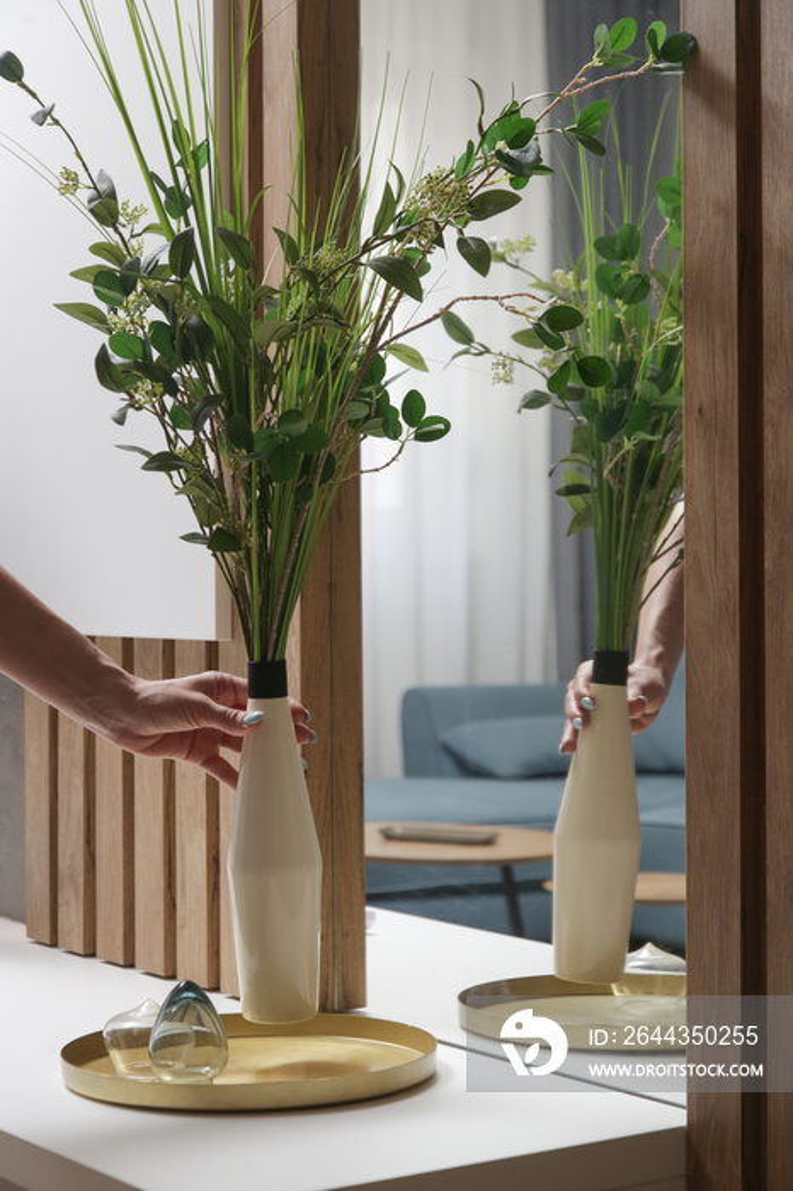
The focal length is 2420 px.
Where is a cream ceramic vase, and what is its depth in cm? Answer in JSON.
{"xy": [273, 863], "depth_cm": 191.8}
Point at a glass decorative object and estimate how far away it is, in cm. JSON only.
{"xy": [188, 1038], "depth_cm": 192.6}
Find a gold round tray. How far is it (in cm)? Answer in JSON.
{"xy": [273, 1065], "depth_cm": 199.0}
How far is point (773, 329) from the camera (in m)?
1.781
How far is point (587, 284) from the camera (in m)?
1.943
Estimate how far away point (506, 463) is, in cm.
201.7
